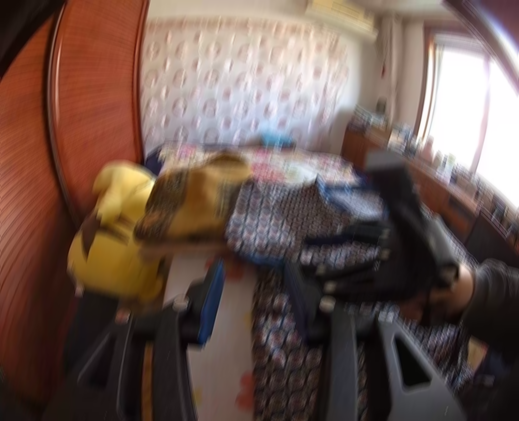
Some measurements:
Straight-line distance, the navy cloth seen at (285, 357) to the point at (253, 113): 1974 millimeters.
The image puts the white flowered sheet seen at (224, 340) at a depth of 167 millimeters.
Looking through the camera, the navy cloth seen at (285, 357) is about 154 millimeters away.
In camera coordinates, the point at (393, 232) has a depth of 153 millimeters.
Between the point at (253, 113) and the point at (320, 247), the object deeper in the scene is the point at (253, 113).
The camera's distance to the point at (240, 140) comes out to 1903 millimeters.
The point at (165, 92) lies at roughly 1493 millimeters from the camera.
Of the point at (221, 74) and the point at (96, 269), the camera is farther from the point at (221, 74).
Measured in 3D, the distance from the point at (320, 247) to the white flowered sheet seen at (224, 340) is 150 millimeters.
